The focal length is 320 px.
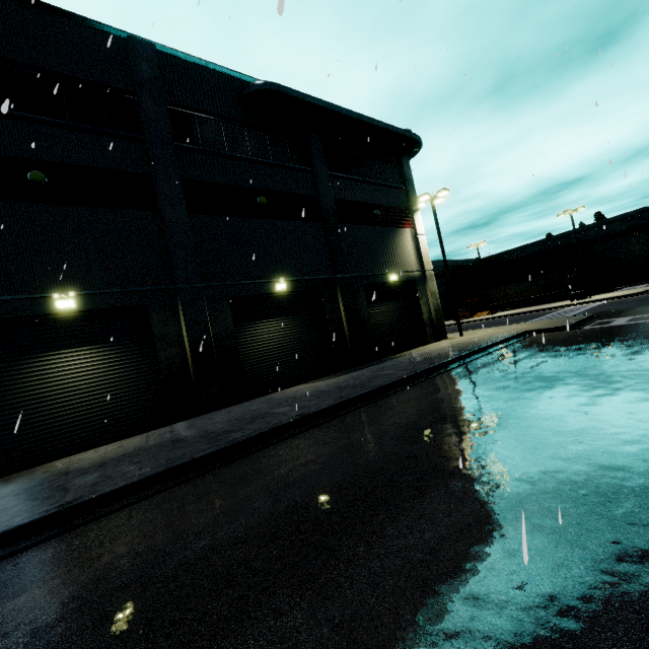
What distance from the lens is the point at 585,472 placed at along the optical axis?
395cm

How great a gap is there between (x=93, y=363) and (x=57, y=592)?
8636 mm

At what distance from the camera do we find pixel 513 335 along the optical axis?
16.8 meters

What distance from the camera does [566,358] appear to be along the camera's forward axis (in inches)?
403

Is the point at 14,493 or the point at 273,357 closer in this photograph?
the point at 14,493

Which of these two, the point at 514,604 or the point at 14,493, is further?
the point at 14,493

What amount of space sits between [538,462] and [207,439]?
7.13 meters

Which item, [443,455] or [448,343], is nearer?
[443,455]

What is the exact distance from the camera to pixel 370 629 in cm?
248

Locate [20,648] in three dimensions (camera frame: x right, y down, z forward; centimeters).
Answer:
(-282, 300, 301)

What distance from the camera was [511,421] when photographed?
6.02 metres

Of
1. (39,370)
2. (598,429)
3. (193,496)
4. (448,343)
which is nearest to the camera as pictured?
(598,429)

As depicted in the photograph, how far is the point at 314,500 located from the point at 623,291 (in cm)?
4590

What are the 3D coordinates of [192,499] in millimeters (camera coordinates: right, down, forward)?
(-2241, 2963, 5496)

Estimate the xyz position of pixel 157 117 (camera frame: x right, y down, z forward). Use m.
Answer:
(-6.55, -8.14, 12.74)

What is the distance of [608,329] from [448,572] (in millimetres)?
16156

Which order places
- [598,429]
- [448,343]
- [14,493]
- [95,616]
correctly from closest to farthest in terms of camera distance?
[95,616] → [598,429] → [14,493] → [448,343]

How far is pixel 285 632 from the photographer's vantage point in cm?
261

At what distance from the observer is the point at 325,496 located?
15.3 feet

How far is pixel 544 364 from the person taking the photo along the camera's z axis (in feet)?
32.9

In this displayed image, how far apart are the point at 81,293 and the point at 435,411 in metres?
11.2

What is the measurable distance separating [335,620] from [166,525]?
10.7 ft

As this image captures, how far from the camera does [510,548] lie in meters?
3.00
